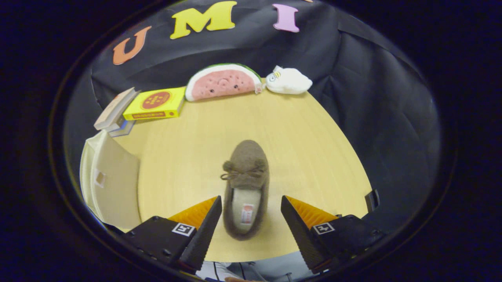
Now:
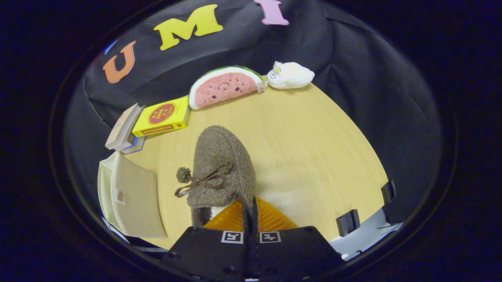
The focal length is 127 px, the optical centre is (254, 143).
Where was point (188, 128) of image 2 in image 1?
[179, 118]
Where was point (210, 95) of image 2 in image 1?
[208, 88]
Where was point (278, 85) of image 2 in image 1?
[275, 89]
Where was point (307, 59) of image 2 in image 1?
[307, 68]
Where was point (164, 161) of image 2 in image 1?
[149, 148]
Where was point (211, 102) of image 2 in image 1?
[208, 95]
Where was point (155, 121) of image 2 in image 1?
[147, 106]
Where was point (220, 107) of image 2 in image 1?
[215, 102]
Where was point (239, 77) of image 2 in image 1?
[239, 75]
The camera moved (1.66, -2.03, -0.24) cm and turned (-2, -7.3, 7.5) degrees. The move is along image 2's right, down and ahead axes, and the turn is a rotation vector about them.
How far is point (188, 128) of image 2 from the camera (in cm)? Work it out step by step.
Same point in image 1: (179, 118)
Lens distortion: too large to triangulate
Depth by eye: about 42.0 cm
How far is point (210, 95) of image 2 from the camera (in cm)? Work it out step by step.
Same point in image 1: (208, 88)
Lens distortion: too large to triangulate
Depth by eye: about 42.1 cm
